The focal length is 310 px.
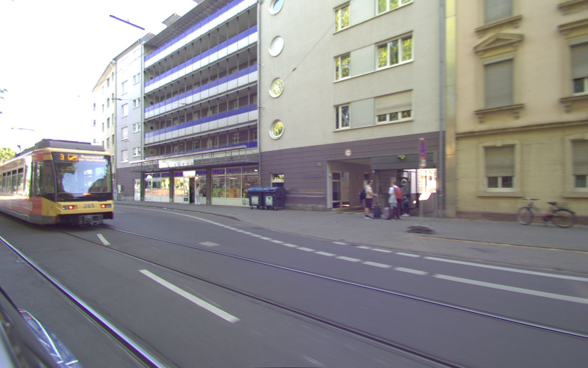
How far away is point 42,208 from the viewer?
35.5ft

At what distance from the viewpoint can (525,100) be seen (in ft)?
38.7

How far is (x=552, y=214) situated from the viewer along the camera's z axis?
10509 mm

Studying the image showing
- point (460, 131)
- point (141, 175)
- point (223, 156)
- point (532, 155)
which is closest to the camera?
point (532, 155)

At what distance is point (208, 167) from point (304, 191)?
34.0 feet

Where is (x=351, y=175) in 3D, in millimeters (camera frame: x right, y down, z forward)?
(4053, -497, 20081)

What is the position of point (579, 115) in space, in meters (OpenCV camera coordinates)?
(10.24, -2.30, 10.77)

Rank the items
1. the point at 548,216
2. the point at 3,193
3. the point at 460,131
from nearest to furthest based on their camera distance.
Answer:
the point at 548,216 < the point at 460,131 < the point at 3,193

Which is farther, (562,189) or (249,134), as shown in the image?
(249,134)

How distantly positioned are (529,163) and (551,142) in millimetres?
987

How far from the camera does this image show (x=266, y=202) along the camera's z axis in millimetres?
19475

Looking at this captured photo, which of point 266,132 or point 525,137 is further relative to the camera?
point 266,132

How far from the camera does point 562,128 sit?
36.4ft

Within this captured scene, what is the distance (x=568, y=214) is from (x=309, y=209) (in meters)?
11.7

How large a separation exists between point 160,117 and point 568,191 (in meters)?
33.7

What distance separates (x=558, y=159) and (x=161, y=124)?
34.9m

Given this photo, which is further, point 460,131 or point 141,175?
point 141,175

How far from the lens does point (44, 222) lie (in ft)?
35.3

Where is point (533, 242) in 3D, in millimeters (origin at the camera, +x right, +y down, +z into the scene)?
(6237, 1475, 7817)

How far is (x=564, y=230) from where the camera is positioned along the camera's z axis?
31.2ft

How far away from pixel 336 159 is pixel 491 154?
7640 mm

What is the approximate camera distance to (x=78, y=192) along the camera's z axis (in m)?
13.2

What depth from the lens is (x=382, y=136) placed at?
15.5 metres
